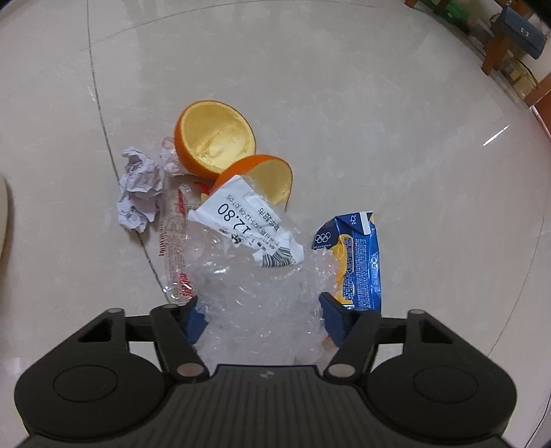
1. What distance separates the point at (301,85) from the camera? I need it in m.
0.289 meters.
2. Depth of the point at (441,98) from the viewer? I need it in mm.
363 millimeters.
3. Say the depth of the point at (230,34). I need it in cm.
30.8 centimeters.
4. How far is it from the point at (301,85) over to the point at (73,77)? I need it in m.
0.346 meters.
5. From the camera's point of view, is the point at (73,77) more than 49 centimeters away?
No.
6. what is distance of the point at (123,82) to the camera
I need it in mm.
254 millimeters.
